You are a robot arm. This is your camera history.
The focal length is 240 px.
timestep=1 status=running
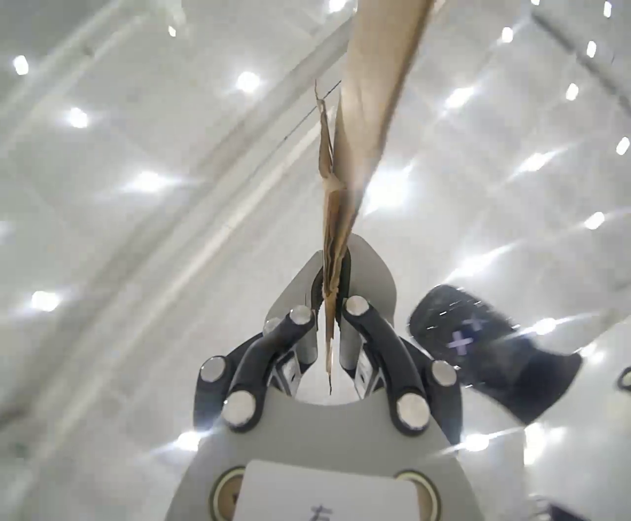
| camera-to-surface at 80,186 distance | 2.80 m |
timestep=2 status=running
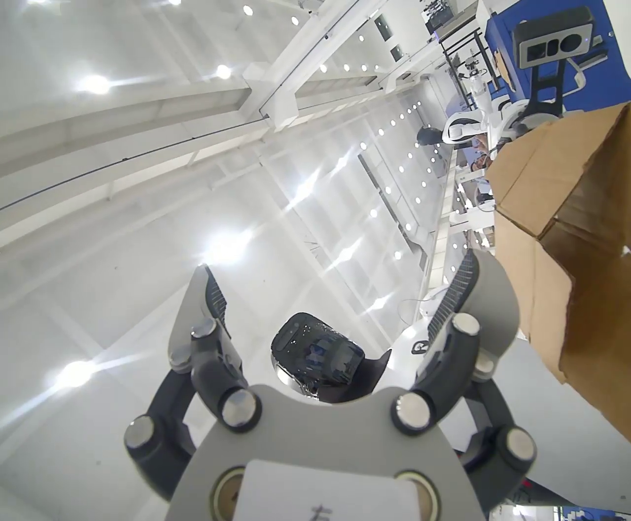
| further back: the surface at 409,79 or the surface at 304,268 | the surface at 409,79 |
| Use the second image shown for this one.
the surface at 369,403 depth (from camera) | 0.06 m |
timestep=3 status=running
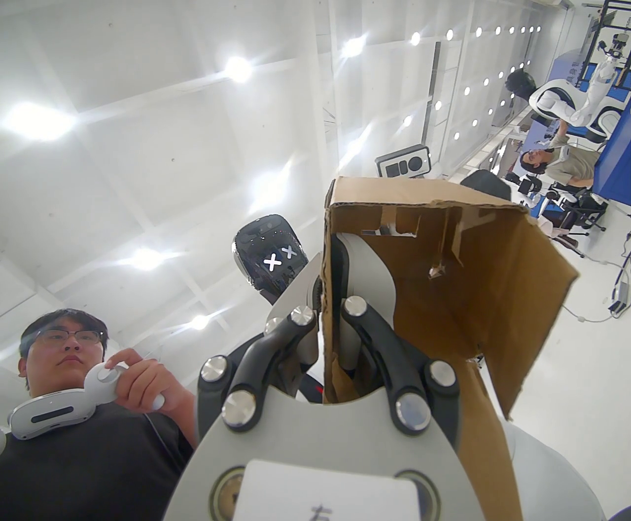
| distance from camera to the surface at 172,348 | 4.00 m |
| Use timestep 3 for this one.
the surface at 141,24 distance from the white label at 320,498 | 3.82 m |
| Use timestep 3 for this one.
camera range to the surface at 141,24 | 2.21 m |
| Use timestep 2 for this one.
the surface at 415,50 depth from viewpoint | 6.06 m |
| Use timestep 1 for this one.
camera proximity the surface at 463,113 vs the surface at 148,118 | the surface at 148,118 |
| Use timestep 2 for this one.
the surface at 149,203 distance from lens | 3.45 m |
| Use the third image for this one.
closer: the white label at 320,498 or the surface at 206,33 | the white label at 320,498 |
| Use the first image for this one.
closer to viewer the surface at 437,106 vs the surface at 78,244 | the surface at 78,244 |
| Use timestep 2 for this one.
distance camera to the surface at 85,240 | 2.91 m |
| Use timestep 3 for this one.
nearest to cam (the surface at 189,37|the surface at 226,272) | the surface at 189,37 |
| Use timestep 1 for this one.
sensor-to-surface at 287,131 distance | 3.77 m |
